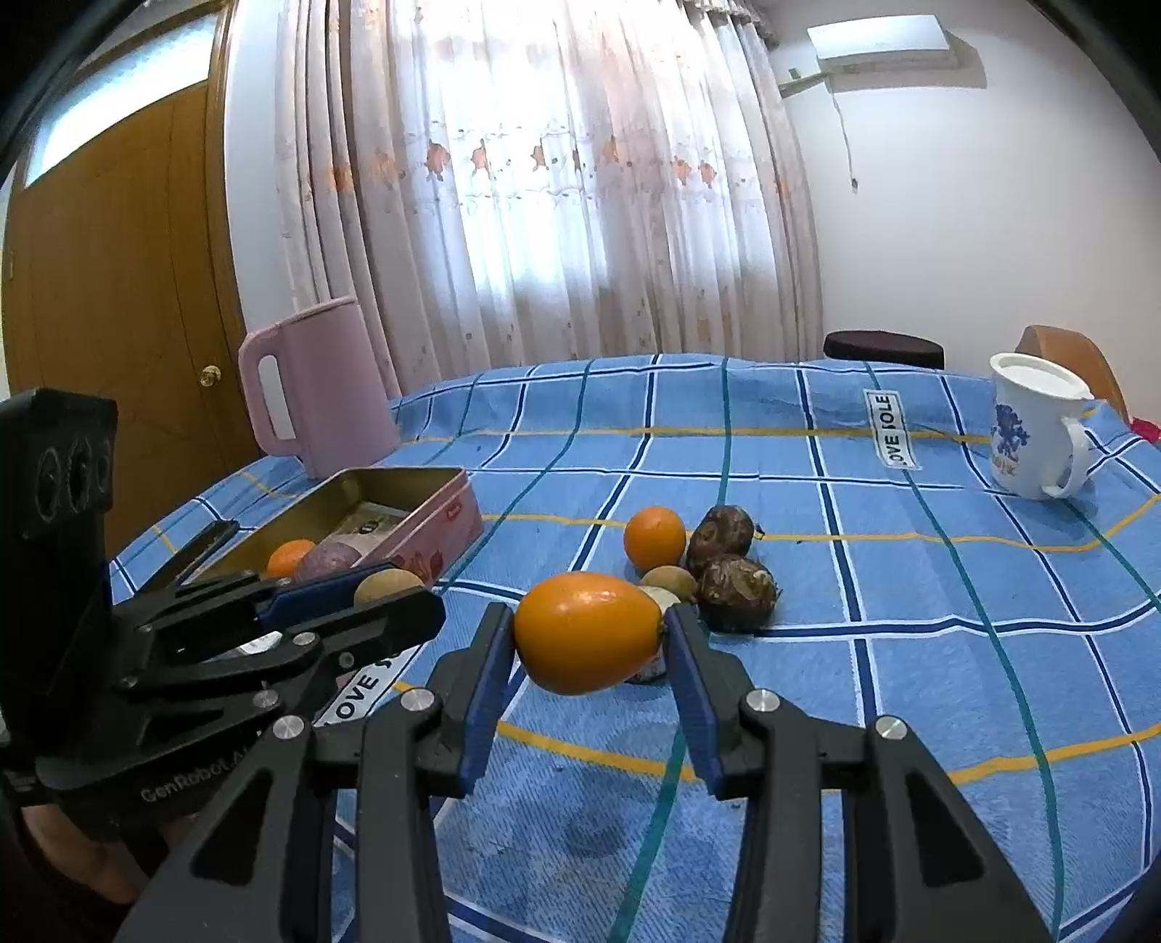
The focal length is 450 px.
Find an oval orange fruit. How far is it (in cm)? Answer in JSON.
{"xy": [586, 629], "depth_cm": 10.5}
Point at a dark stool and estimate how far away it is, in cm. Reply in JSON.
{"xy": [844, 345], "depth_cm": 165.7}
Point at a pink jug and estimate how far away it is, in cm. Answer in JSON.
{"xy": [336, 397], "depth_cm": 47.4}
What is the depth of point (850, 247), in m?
1.814
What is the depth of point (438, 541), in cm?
27.4
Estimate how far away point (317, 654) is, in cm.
10.0
